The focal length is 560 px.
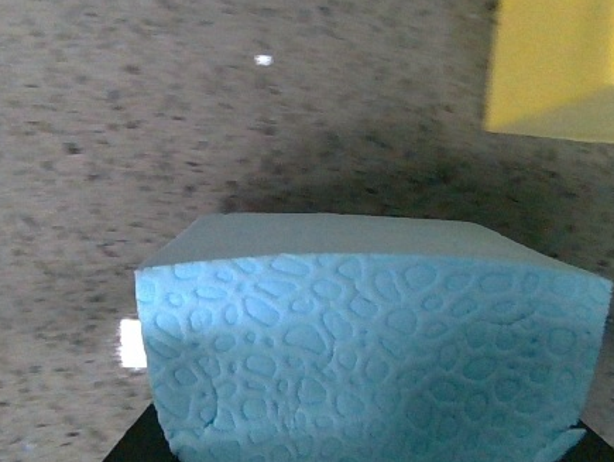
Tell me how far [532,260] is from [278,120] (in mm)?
70

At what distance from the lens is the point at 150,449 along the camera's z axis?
0.231 ft

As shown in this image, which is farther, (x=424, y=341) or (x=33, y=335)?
(x=33, y=335)

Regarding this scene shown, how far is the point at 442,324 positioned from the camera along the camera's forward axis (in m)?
0.069

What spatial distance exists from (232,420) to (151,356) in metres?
0.013

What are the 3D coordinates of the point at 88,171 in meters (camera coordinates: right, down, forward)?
(-0.052, -0.014, 0.130)

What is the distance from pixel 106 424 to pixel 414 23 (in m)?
0.118

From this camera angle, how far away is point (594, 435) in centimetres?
7.6

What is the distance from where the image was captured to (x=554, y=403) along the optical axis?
7.2 centimetres

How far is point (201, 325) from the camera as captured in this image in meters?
0.069

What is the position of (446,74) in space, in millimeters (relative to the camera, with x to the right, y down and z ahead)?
(30, -34, 123)

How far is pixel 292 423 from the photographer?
0.072m

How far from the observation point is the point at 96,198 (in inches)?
5.13

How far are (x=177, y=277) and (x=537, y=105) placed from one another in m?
0.064

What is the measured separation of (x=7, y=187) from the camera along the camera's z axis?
0.131m

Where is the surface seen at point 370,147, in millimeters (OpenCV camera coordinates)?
(14, -18, 125)

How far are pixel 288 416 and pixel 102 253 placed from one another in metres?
0.078

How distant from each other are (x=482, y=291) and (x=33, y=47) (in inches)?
4.54

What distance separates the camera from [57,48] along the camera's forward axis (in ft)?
0.419

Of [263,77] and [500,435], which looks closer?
[500,435]

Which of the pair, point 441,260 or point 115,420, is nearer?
point 441,260
